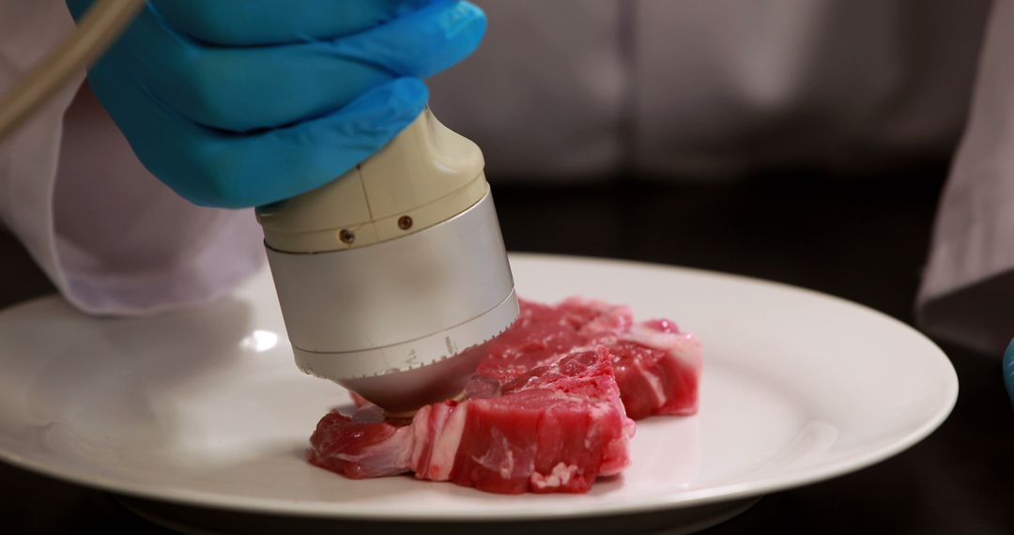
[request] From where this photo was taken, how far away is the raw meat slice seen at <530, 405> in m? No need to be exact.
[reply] 0.48
